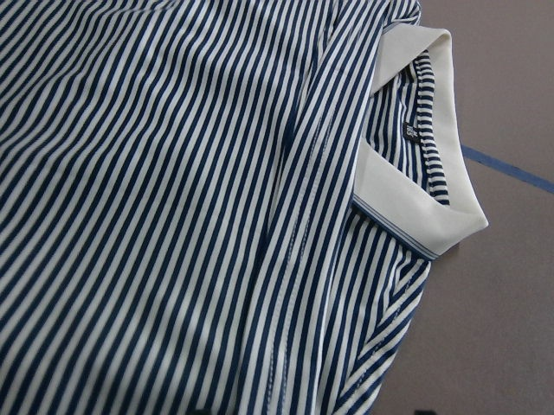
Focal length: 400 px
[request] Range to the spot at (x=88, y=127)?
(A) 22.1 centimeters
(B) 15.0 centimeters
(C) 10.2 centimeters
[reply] (A) 22.1 centimeters
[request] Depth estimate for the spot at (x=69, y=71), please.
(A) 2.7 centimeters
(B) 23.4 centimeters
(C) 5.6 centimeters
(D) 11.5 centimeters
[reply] (B) 23.4 centimeters
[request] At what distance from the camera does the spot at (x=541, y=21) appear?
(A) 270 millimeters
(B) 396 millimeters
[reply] (B) 396 millimeters
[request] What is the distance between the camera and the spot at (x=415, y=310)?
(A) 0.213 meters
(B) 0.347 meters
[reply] (A) 0.213 meters
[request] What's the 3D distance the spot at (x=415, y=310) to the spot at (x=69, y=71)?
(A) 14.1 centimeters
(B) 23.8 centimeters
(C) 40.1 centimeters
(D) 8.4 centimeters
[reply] (B) 23.8 centimeters
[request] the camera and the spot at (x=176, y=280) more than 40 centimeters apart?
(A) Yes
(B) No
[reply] (B) No
